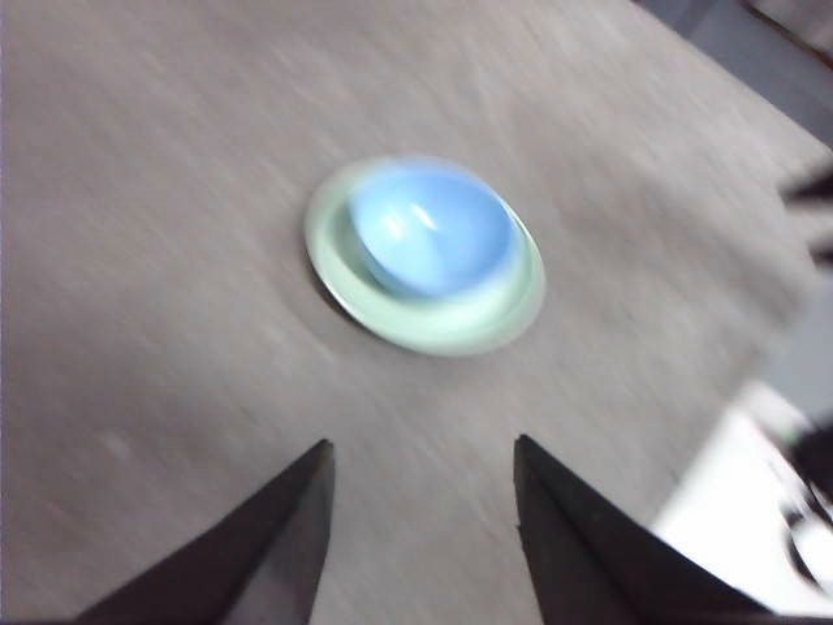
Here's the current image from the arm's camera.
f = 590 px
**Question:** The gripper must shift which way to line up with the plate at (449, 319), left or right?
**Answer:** Right

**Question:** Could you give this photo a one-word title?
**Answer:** Tableware

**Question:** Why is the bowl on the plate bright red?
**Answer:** The bowl is actually light blue, not red.

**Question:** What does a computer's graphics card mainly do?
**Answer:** It renders images for display.

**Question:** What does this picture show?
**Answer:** A blue bowl sits on a pale green plate on a brownish-grey surface, with two dark gripper fingers reaching in from the bottom of a blurry view.

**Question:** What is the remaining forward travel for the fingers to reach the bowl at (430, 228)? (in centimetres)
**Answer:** Approx. 41.8 centimeters

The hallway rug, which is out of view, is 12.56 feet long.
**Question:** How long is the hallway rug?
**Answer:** 12.56 feet

